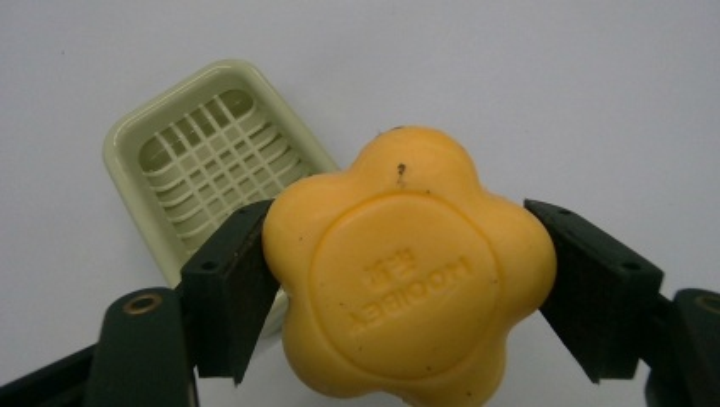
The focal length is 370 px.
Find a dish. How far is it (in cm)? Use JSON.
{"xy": [204, 160], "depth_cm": 18.5}
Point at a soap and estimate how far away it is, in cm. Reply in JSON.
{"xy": [408, 272], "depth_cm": 6.6}
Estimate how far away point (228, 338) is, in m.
0.068
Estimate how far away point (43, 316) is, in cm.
17.8
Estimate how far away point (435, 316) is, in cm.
6.6
